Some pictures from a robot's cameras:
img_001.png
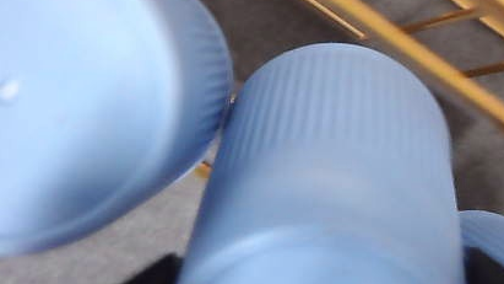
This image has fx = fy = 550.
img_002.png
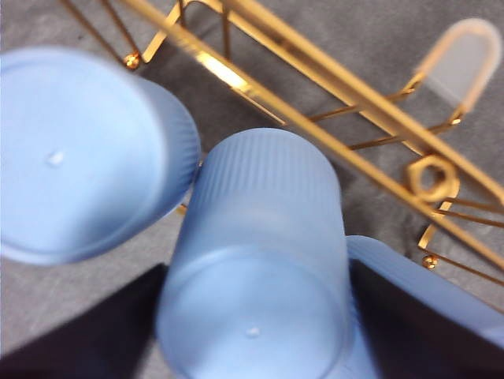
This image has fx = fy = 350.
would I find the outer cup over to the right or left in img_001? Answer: left
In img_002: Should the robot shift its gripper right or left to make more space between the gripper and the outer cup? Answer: right
